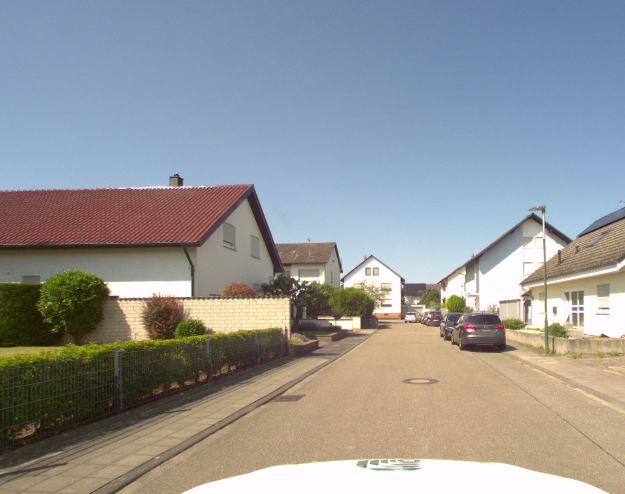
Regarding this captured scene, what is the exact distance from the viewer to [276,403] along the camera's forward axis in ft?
22.3

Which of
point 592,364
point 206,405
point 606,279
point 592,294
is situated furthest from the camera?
point 592,294

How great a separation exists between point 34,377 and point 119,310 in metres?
10.2

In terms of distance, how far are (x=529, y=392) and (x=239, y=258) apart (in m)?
17.7

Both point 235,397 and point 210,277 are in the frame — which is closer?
point 235,397

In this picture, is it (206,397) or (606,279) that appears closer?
(206,397)

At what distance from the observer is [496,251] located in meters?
39.6

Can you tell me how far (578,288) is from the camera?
58.6 feet

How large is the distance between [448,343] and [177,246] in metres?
12.6

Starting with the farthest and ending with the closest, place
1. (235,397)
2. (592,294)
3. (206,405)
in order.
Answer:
1. (592,294)
2. (235,397)
3. (206,405)

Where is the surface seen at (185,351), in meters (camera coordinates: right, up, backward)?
(-2.51, -2.13, -8.39)

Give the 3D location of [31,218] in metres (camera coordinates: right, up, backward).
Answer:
(-12.91, 1.05, -21.77)

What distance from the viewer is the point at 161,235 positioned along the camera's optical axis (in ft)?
59.6

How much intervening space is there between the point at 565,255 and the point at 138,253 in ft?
75.3

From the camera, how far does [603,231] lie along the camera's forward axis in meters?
20.0

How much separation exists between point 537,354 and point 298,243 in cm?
4305

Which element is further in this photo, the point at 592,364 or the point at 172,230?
the point at 172,230

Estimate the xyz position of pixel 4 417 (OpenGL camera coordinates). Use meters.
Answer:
(-3.44, -1.95, -4.94)

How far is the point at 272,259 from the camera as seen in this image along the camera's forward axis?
89.9 feet

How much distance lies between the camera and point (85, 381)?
6.02 m

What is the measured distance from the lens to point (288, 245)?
53417mm

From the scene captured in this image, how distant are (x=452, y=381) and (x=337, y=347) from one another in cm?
939

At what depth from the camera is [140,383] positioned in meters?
6.85
